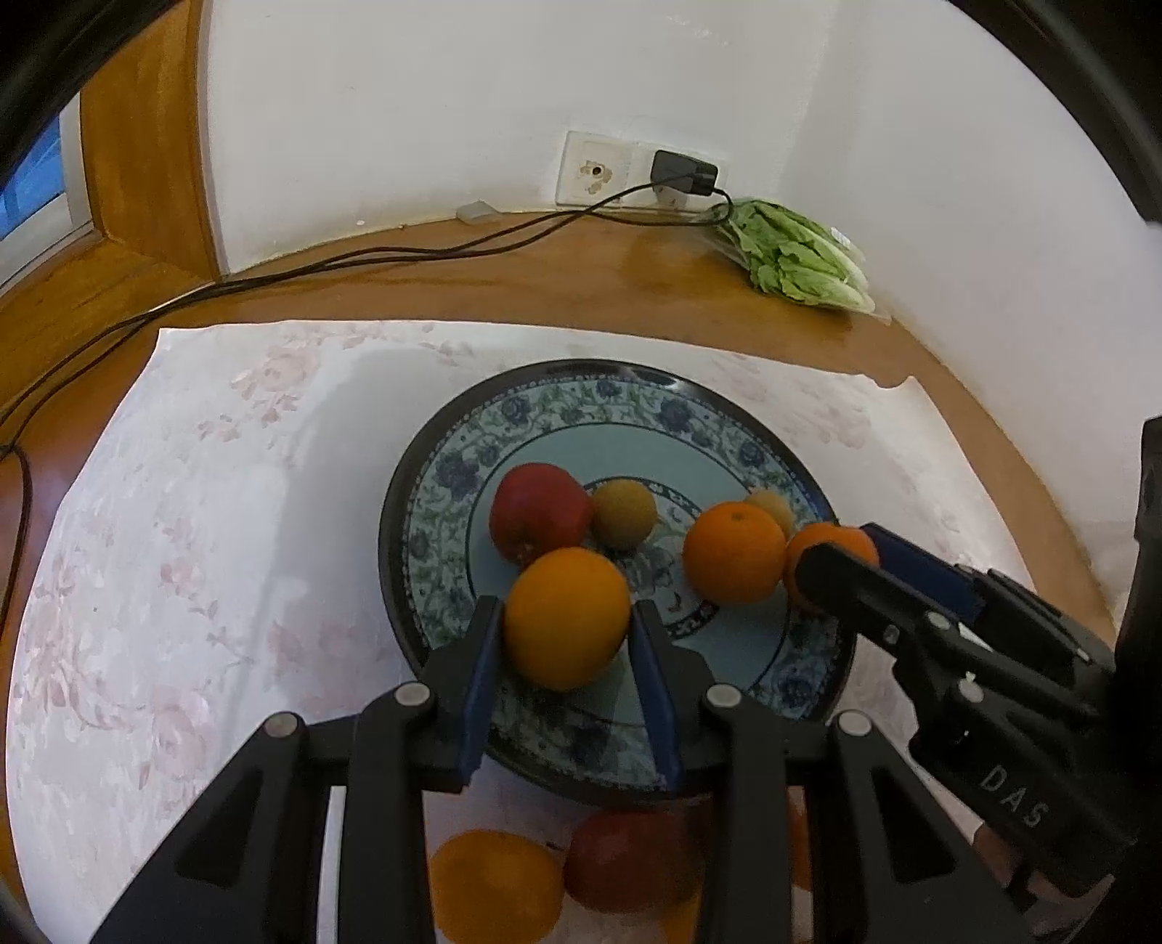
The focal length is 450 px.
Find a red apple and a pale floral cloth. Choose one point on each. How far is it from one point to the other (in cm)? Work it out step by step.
Red apple: pixel (542, 513), depth ~ 13.0 cm
Pale floral cloth: pixel (208, 588), depth ~ 11.8 cm
Difference in the image plane ~ 12.2 cm
Depth difference = 13.0 - 11.8 = 1.2 cm
Total distance = sqrt(difference in the image plane**2 + depth difference**2) = sqrt(12.2**2 + 1.2**2) = 12.3 cm
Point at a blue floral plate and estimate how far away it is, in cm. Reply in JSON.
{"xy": [603, 421], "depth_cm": 18.9}
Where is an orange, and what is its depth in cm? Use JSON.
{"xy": [732, 552], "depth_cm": 12.7}
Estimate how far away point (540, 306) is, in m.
0.271
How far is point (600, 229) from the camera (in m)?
0.377
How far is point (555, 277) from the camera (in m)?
0.301
